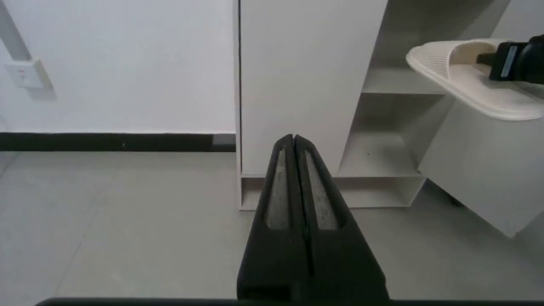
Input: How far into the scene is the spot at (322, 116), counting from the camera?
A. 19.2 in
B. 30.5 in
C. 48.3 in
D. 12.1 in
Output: A
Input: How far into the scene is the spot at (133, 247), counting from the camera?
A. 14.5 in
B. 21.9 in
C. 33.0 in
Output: B
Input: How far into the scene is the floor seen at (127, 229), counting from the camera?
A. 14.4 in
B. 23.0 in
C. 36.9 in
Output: B
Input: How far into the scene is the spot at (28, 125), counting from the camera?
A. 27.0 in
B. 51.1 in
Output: A
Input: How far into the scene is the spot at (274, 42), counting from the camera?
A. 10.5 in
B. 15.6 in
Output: B
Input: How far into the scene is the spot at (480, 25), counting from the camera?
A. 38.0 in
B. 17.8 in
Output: B
